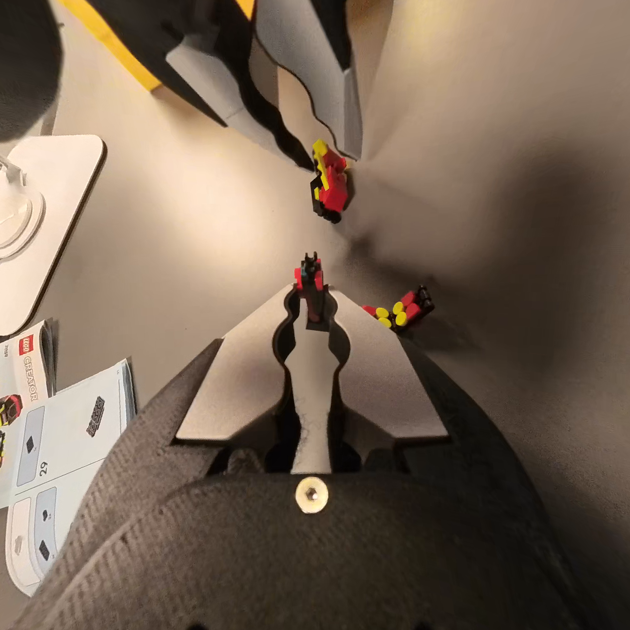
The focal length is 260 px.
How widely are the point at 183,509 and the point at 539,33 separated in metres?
0.321

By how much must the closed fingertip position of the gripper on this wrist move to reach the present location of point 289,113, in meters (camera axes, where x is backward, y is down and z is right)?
(-0.075, -0.158, -0.022)

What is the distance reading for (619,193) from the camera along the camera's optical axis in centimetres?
14.8

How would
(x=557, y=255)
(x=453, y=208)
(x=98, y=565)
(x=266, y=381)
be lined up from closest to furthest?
(x=98, y=565) → (x=266, y=381) → (x=557, y=255) → (x=453, y=208)

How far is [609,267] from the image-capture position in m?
0.141

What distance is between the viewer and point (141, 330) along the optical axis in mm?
214

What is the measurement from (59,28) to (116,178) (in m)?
0.340

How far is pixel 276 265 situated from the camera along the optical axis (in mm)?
196

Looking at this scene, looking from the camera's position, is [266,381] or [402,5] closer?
[266,381]

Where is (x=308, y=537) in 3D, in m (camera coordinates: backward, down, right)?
(-0.045, 0.038, -0.001)

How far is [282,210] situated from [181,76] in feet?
0.307

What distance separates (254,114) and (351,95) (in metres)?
0.053

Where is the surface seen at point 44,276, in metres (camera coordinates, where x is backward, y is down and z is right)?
(-0.254, -0.037, -0.261)

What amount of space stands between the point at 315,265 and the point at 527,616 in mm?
116

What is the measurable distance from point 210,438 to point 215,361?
1.07 inches

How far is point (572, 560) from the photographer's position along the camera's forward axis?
119 mm

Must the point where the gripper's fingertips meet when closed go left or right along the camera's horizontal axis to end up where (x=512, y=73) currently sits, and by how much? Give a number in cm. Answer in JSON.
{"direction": "right", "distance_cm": 13.5}

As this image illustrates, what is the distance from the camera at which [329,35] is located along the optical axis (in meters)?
0.104

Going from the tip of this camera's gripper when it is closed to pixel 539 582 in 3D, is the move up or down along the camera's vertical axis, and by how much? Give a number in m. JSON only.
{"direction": "down", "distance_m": 0.056}

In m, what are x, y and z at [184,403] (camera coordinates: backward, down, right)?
(-0.072, 0.024, -0.036)

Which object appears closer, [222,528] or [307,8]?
[222,528]

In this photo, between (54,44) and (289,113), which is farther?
(289,113)

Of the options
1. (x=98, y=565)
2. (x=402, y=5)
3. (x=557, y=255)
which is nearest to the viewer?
(x=98, y=565)

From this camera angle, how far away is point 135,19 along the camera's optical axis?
106 millimetres

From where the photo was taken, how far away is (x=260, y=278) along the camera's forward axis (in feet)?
0.645

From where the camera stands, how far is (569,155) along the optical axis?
0.523 feet

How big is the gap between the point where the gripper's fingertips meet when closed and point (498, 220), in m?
0.120
